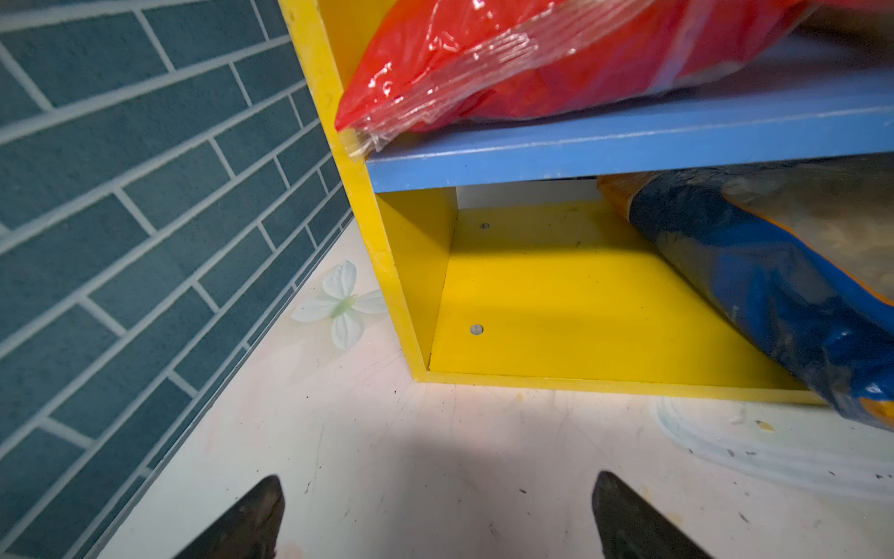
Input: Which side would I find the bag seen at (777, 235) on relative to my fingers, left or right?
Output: The answer is right.
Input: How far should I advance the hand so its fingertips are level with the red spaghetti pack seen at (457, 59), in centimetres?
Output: Still 4.4 centimetres.
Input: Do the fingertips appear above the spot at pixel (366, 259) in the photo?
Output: No.
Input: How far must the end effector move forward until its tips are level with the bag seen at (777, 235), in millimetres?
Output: Looks like 89 millimetres.
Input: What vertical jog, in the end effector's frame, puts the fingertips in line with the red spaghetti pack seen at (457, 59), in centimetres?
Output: Move the gripper 10.6 centimetres up.
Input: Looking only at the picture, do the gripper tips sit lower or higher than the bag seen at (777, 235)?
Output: In the picture, the gripper tips appear lower than the bag seen at (777, 235).
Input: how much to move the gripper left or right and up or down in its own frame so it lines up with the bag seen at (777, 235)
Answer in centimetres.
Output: Go 17.1 centimetres right and 4.8 centimetres up.
